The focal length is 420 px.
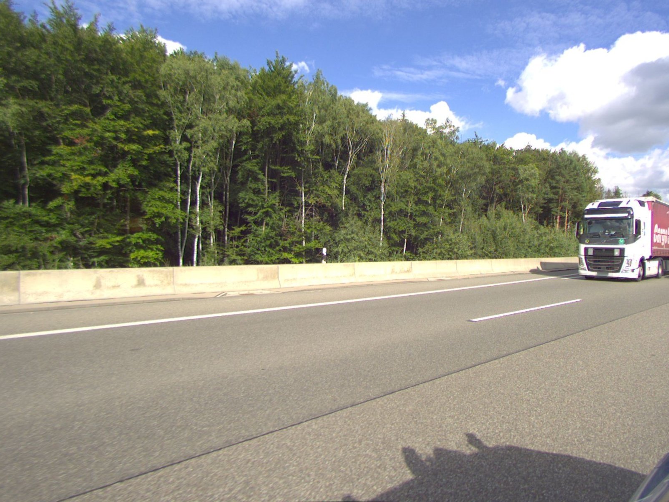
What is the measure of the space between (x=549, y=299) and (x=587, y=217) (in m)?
10.9

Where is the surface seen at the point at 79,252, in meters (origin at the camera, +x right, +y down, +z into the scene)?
(-17.49, 0.09, 29.15)

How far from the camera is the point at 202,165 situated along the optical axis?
105 ft

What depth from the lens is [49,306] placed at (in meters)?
9.72

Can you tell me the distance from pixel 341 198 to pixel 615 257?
31470 millimetres

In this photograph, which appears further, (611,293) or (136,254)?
(136,254)

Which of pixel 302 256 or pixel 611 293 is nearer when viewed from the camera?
pixel 611 293

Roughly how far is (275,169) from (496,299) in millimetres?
30317

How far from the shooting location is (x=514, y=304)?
10751 millimetres

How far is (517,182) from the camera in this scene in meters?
73.3

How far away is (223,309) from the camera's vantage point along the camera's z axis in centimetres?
982

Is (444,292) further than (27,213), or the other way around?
(27,213)

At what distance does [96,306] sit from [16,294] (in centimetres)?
172

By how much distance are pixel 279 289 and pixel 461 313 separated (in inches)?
256

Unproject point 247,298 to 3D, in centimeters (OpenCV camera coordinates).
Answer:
(-243, 129, 1179)

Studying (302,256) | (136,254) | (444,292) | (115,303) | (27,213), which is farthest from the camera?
(302,256)

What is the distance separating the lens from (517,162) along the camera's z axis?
77.3m

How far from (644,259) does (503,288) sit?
956 cm

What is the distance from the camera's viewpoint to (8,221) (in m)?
27.8

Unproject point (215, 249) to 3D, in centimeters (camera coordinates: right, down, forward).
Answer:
(-1073, -15, 3808)

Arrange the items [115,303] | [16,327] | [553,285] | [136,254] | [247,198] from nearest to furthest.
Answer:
[16,327]
[115,303]
[553,285]
[136,254]
[247,198]

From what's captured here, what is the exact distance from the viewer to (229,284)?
43.1 ft

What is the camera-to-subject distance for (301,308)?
9887 millimetres
